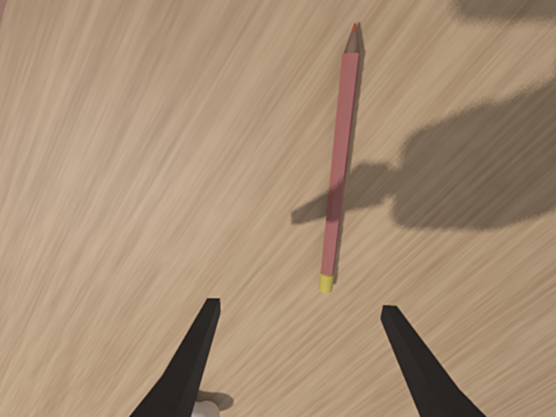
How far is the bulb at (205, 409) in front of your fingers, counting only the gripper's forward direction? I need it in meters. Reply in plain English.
Looking down the gripper's axis, the fingertips are behind the bulb at (205, 409) by 0.049 m.
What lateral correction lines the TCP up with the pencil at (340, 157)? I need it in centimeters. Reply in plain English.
The left/right gap between the gripper fingers and the pencil at (340, 157) measures 2.2 cm to the right.
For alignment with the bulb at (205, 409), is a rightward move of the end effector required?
no
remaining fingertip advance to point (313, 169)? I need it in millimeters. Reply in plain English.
The axial distance from the jaws to point (313, 169) is 57 mm.
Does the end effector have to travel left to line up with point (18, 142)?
yes
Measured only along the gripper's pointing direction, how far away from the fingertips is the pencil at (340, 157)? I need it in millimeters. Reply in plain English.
Moving straight along its axis, the tool tip reaches the level of the pencil at (340, 157) after 49 mm.
